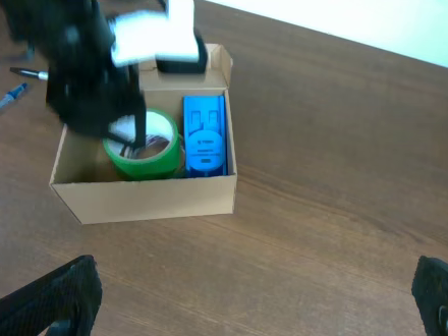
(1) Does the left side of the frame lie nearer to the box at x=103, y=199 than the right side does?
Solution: yes
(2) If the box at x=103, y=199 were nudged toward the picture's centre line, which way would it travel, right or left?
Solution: right
